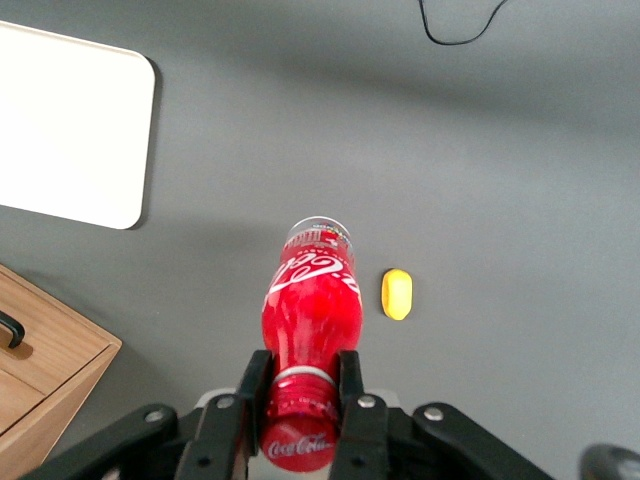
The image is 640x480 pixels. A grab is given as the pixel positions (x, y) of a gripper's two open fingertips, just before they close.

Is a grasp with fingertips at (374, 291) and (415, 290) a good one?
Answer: Yes

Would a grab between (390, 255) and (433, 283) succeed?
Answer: No

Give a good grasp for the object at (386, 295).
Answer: [[375, 291], [414, 290]]

